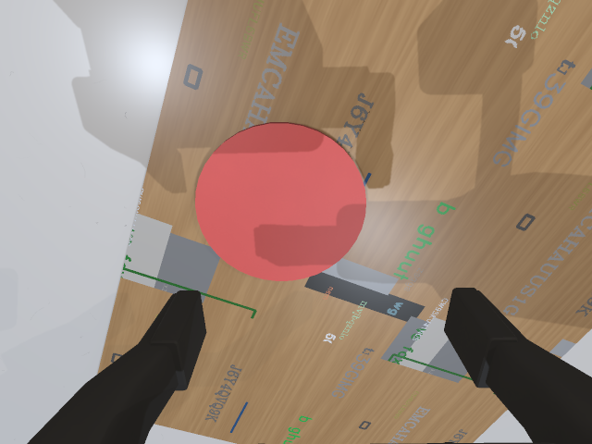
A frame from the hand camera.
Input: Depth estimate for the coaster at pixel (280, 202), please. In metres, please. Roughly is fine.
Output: 0.17 m.
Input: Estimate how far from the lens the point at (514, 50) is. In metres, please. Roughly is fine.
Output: 0.15 m.
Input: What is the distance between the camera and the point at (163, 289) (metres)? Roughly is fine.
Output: 0.20 m.
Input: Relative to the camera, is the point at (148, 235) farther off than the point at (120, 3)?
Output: Yep.
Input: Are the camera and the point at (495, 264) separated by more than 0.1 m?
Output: Yep.
